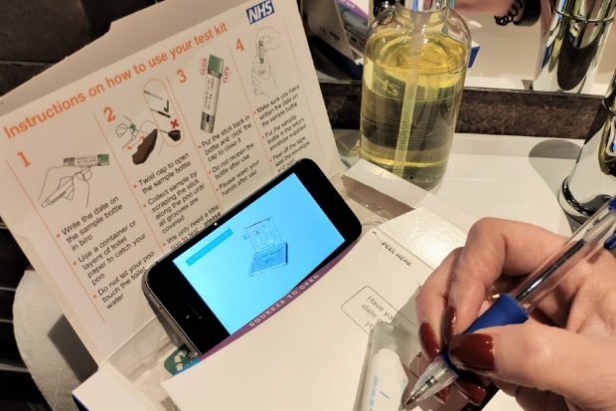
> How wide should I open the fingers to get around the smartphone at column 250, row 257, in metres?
I'd put it at 0.051 metres.
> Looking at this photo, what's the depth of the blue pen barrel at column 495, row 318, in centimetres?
Close to 36.6 centimetres.
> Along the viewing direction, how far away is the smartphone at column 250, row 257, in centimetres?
Around 42.2 centimetres.
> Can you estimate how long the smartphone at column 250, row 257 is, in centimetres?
Around 11.1 centimetres long.
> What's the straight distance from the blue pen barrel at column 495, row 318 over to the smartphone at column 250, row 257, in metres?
Just about 0.129 metres.
